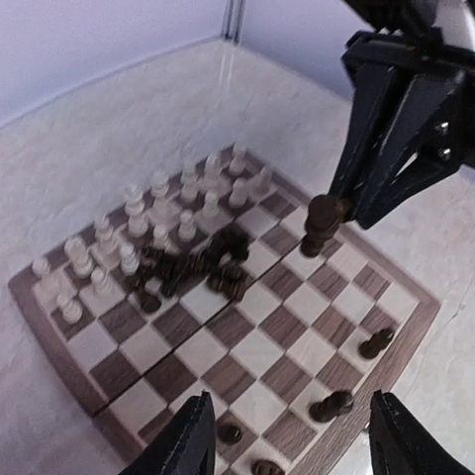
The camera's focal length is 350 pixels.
Question: Side offset from my fingertips to the checked wooden chessboard at <269, 353> in m? Reply in plain English.
Answer: For the checked wooden chessboard at <269, 353>: 0.014 m to the left.

Question: Side offset from my fingertips to the dark pawn at <370, 348> in m? Reply in plain English.
Answer: For the dark pawn at <370, 348>: 0.065 m to the right.

Question: What depth would a depth sensor at the camera report for the dark pawn at <370, 348> in m? Reply in plain English.
Answer: Its depth is about 0.261 m.

Question: how far ahead along the gripper direction is the checked wooden chessboard at <269, 353>
Give it in m. Reply in plain English.
Answer: Something like 0.129 m.

